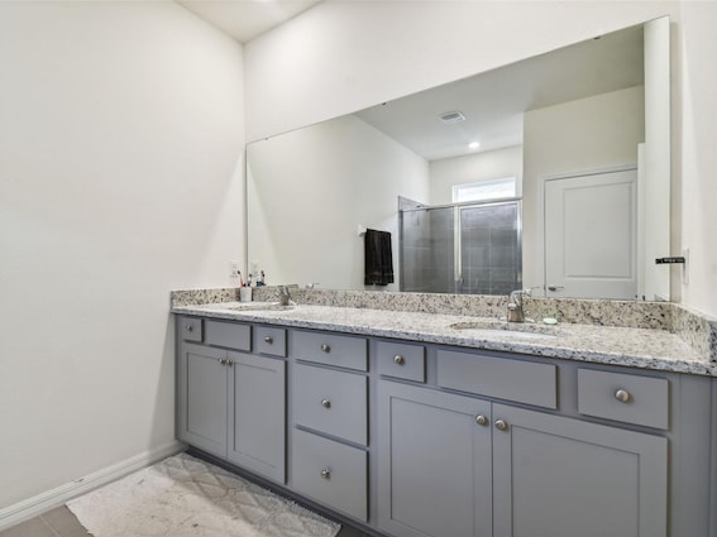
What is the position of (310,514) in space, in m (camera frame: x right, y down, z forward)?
(-0.22, 1.11, 1.62)

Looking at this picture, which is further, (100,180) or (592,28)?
(100,180)

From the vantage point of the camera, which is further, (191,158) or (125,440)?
(191,158)

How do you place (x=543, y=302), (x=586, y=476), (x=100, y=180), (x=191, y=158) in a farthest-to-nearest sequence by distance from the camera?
(x=191, y=158), (x=100, y=180), (x=543, y=302), (x=586, y=476)

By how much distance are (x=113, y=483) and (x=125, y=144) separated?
1823mm

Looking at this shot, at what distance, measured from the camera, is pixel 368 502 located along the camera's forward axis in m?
1.42

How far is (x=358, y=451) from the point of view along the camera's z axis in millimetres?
1446

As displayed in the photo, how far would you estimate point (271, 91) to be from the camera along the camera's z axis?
255cm

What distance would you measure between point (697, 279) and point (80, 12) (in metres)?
2.88

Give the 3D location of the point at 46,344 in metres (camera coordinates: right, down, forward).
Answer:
(-1.48, 0.36, 1.69)

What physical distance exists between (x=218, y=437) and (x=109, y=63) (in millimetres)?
2115

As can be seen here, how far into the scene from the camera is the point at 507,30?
1666mm

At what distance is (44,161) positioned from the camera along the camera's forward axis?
170 cm

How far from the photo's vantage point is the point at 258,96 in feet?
8.59

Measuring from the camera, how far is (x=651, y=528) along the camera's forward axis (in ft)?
3.09

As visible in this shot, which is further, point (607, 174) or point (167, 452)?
point (167, 452)

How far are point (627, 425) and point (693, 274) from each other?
1.89 feet

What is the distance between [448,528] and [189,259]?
6.55 feet

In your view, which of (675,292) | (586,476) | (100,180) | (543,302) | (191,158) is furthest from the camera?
(191,158)

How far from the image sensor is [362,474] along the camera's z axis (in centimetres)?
143

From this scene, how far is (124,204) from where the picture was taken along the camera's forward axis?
1.99 m

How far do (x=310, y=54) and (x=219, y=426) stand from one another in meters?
2.32

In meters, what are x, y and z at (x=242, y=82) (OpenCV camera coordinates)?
(-0.87, -1.38, 2.69)
